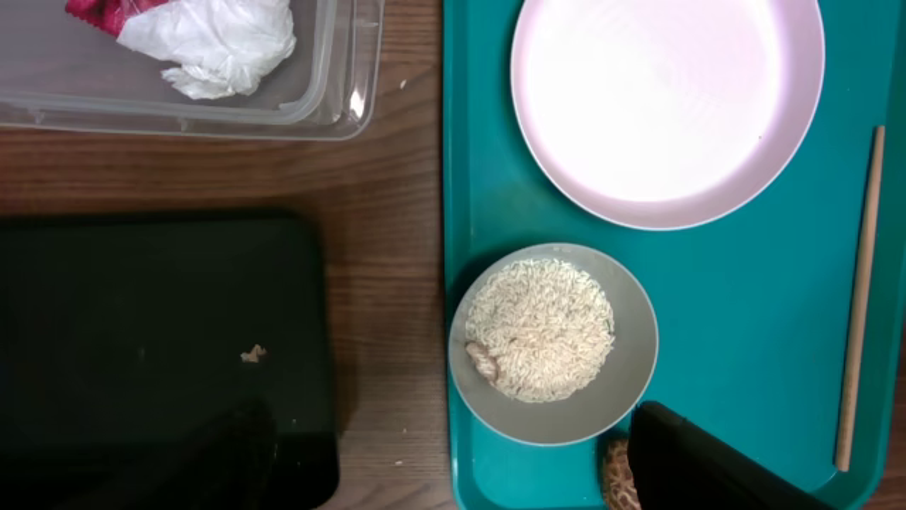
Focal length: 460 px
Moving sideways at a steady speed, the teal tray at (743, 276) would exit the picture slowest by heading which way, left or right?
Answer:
Left
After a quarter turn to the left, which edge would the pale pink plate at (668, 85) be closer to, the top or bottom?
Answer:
Top
